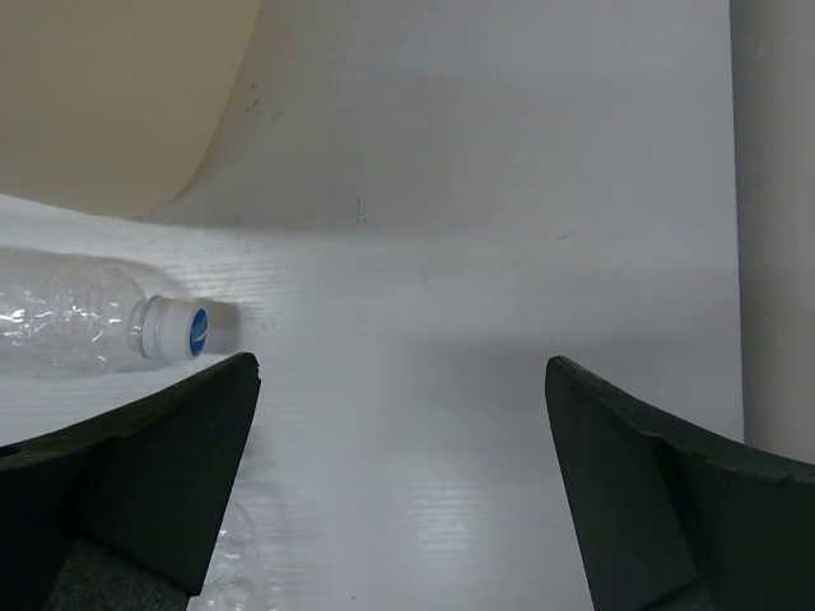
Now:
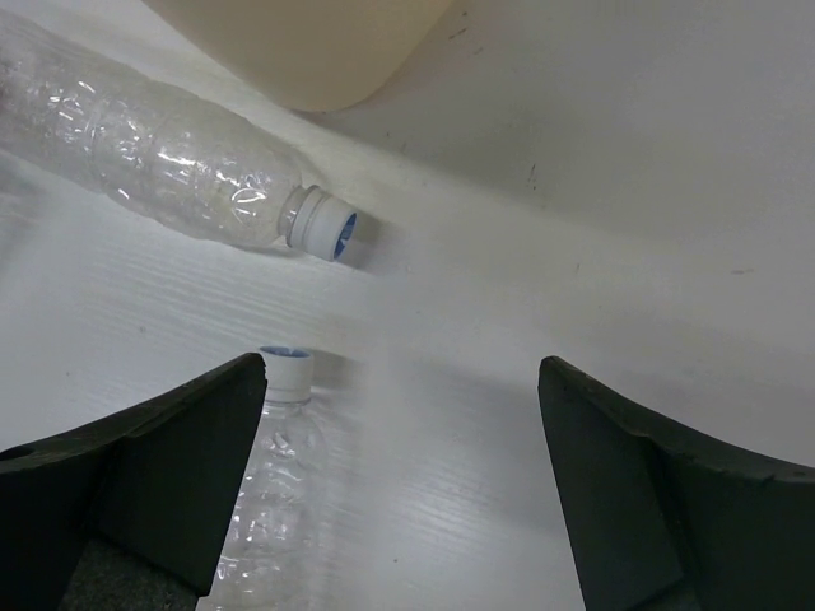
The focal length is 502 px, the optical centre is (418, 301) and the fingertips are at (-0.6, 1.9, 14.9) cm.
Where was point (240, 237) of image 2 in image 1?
[96, 365]
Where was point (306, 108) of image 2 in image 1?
[131, 214]
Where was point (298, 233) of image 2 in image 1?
[150, 345]
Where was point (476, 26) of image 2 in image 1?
[268, 93]
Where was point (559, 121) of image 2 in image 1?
[368, 155]
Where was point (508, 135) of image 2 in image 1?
[327, 182]
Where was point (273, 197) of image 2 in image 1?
[117, 319]
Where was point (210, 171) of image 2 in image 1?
[49, 314]
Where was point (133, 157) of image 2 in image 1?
out of view
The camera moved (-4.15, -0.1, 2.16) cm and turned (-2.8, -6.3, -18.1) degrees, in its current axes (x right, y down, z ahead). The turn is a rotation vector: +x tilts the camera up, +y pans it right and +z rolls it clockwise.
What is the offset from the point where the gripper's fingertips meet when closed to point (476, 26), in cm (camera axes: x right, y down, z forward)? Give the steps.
In image 1: (268, 93)
Lens distortion: small
With the camera's turn undone = (268, 93) rotated by (2.8, 6.3, 18.1) degrees = (398, 40)
Disparity in x = 398 - 476 = -78 px
Pixels from centre = 398 - 418 = -20 px
Depth = (focal length * move right - pixels from centre * move ahead) / disparity = (502 * (-4.15) - (-20) * 2.16) / (-78) = (-2083.3 - (-43.2)) / (-78) = -2040.1 / (-78) = 26.2 cm
Right of the camera: about 3.1 cm
Down from the camera: about -14.6 cm
Offset = (right, down, depth) - fingertips = (3.1, -14.6, 26.2) - (-0.6, 1.9, 14.9) = (3.7, -16.5, 11.3) cm
If I closed now, would that point be between the fingertips? no
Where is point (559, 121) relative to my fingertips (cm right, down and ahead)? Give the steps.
In image 1: (368, 155)
Lens distortion: small
With the camera's turn undone = (368, 155) rotated by (2.8, 6.3, 18.1) degrees = (475, 129)
Disparity in x = 475 - 559 = -84 px
Pixels from centre = 475 - 418 = 57 px
Depth = (focal length * move right - pixels from centre * move ahead) / disparity = (502 * (-4.15) - 57 * 2.16) / (-84) = (-2083.3 - 123.12) / (-84) = -2206.42 / (-84) = 26.3 cm
Right of the camera = (x - centre x) * depth / focal length = (559 - 418) * 26.3 / 502 = 7.4 cm
Down from the camera = (y - centre y) * depth / focal length = (121 - 301) * 26.3 / 502 = -9.4 cm
Offset = (right, down, depth) - fingertips = (7.4, -9.4, 26.3) - (-0.6, 1.9, 14.9) = (8.0, -11.3, 11.4) cm
If I closed now, would that point be between the fingertips? no
